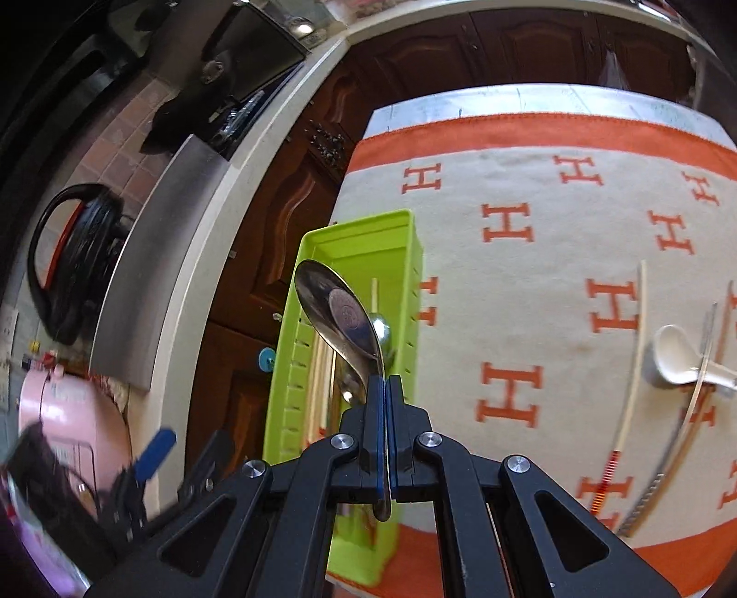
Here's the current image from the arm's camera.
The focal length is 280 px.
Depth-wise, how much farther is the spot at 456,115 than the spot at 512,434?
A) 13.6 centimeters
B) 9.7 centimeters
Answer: A
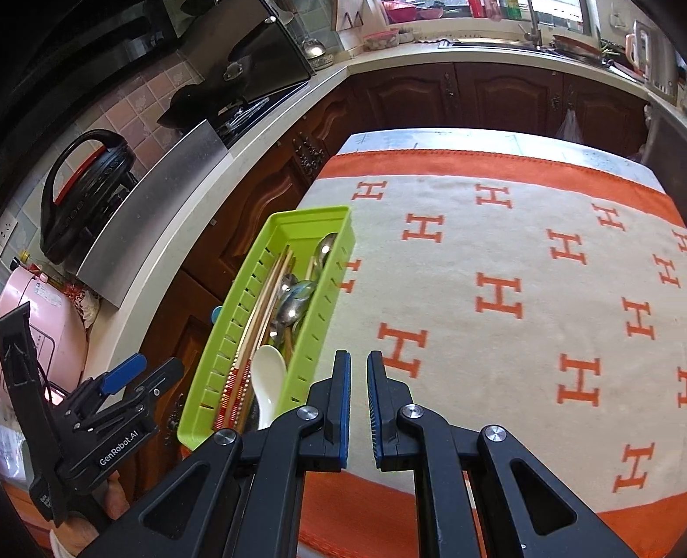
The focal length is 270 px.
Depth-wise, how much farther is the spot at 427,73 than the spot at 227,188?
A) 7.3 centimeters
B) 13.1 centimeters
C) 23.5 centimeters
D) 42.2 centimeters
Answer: C
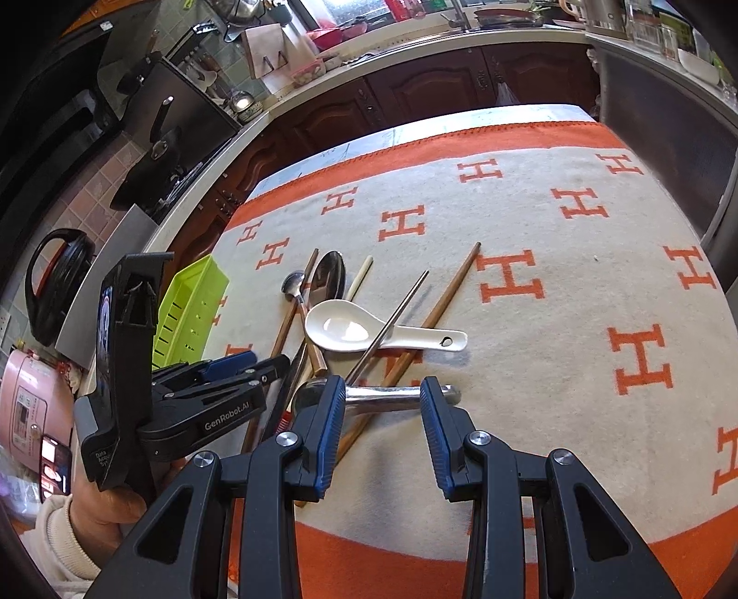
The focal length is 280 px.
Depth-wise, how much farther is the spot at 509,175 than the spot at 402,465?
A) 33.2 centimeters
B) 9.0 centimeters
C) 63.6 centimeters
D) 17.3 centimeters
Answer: B
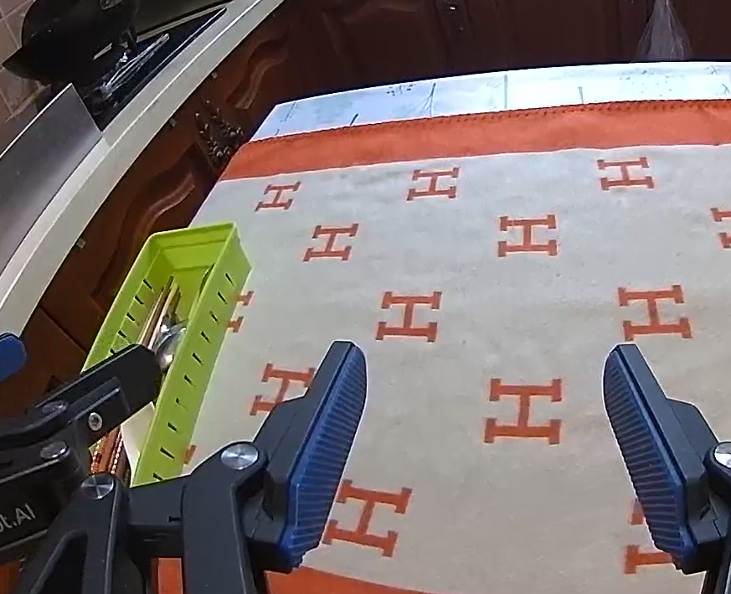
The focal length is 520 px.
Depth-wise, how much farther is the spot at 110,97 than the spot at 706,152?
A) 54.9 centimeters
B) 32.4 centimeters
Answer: B
